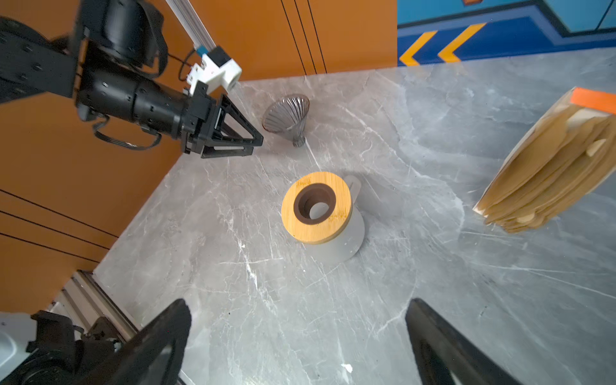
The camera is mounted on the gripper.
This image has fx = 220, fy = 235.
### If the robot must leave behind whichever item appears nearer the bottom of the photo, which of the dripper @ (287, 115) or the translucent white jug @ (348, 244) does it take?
the dripper

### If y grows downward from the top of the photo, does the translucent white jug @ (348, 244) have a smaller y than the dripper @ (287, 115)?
no

